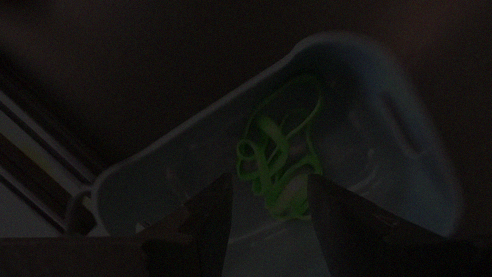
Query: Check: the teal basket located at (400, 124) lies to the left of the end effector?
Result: No
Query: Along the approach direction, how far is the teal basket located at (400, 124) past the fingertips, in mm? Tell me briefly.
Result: 41 mm more.
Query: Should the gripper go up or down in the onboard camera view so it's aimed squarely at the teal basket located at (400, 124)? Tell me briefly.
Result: Nudge it up.
